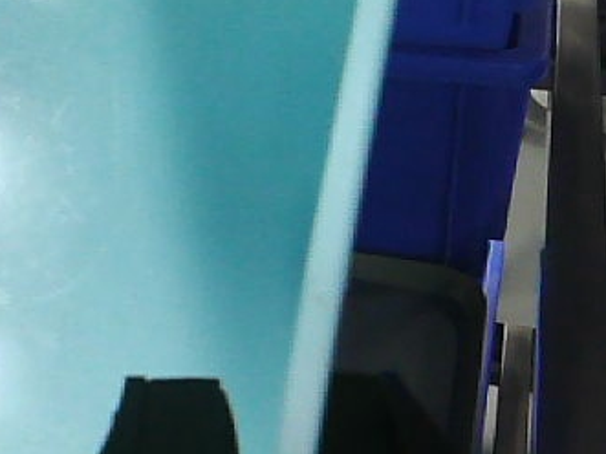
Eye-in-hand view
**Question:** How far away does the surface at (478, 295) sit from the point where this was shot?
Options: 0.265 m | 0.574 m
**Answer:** 0.574 m

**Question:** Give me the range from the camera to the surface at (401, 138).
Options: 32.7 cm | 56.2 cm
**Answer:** 56.2 cm

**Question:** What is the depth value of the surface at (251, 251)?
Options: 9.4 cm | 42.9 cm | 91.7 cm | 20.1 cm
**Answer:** 20.1 cm

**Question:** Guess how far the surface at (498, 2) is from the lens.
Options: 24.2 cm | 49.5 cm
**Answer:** 49.5 cm

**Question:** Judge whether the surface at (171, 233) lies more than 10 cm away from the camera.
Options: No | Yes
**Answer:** Yes

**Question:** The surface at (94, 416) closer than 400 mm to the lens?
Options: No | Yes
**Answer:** Yes

